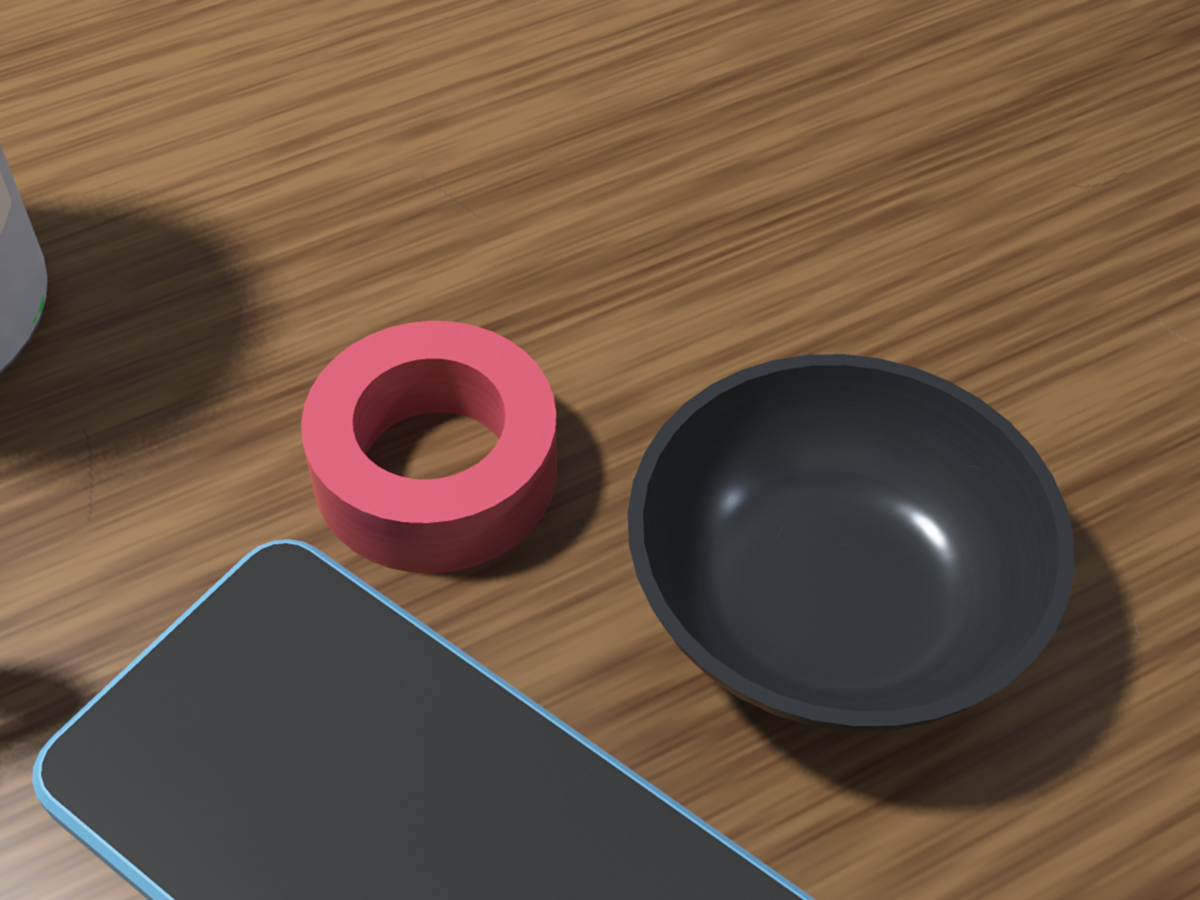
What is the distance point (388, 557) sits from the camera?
34.5cm

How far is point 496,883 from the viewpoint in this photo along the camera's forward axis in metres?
0.30

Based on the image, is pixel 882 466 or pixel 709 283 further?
pixel 709 283

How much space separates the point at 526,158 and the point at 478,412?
8.5 cm

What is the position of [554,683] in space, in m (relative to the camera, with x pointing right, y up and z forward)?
(-0.009, -0.047, 0.333)

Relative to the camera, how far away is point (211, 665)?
12.80 inches

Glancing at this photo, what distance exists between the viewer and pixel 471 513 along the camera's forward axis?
1.095 ft

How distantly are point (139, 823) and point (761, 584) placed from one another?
0.13 m

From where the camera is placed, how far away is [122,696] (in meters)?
0.32

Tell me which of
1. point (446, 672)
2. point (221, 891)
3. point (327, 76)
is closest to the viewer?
point (221, 891)

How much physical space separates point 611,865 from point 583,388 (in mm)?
117

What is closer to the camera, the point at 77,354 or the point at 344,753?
the point at 344,753

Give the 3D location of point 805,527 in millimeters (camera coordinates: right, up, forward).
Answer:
(43, -16, 350)

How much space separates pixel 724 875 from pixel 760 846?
0.57 inches

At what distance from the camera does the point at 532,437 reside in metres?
0.34

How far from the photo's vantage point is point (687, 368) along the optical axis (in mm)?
381

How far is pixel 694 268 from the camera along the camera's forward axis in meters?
0.40

